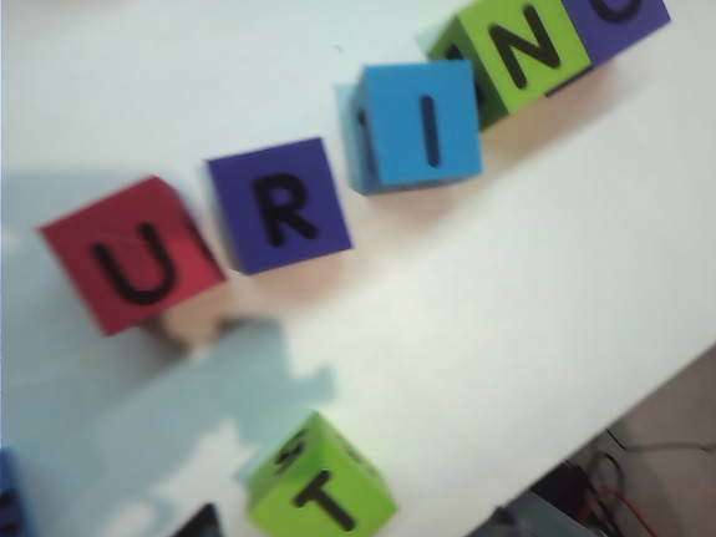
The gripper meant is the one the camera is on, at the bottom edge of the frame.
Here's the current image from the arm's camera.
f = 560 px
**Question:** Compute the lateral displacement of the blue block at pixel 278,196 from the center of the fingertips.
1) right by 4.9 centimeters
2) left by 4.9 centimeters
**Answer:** 2)

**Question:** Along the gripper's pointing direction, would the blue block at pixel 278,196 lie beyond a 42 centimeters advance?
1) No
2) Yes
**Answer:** 1)

